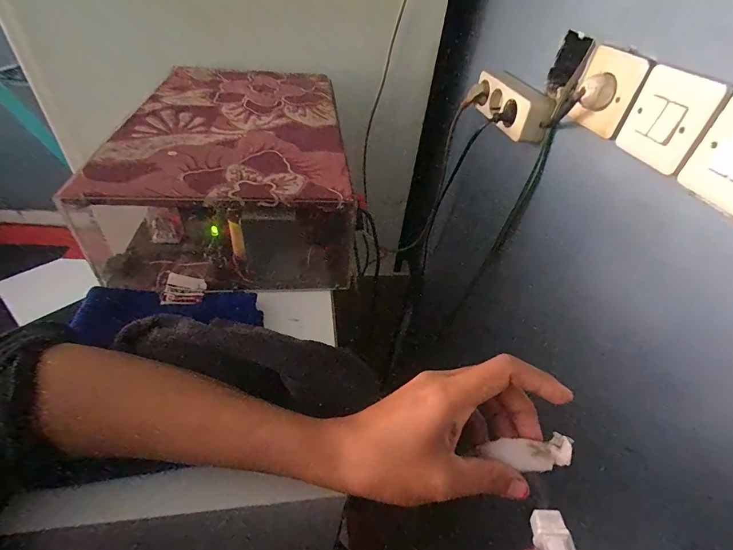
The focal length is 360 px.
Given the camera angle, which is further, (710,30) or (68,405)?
(710,30)

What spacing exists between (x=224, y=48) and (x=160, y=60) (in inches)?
11.64

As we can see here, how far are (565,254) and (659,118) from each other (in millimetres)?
184

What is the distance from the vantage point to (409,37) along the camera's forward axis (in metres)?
0.63

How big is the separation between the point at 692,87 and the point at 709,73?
1.3cm

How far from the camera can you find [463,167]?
73.9 centimetres

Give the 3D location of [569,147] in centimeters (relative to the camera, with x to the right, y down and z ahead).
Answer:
(26.6, -16.8, 47.3)

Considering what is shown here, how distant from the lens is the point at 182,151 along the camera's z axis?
378 millimetres

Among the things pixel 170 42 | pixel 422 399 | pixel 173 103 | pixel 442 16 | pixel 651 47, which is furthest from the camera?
pixel 170 42

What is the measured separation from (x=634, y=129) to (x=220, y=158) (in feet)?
1.40

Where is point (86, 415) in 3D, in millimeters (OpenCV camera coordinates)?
(-172, 87, 222)

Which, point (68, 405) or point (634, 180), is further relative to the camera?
point (634, 180)

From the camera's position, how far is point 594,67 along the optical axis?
0.41 m

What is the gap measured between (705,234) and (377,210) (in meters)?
0.60

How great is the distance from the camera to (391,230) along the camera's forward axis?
35.08 inches

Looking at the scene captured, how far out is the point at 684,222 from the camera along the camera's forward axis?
33.8 centimetres

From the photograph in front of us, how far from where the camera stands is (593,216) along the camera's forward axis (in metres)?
0.44

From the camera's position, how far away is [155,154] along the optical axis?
364 mm

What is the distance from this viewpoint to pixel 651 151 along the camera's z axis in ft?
1.17

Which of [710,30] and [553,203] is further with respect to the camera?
[553,203]

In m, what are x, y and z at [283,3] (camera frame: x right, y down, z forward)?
(-0.285, -0.932, 1.238)

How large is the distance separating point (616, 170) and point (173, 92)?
1.880 feet

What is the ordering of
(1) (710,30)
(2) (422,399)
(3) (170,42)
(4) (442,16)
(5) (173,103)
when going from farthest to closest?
(3) (170,42), (4) (442,16), (5) (173,103), (1) (710,30), (2) (422,399)
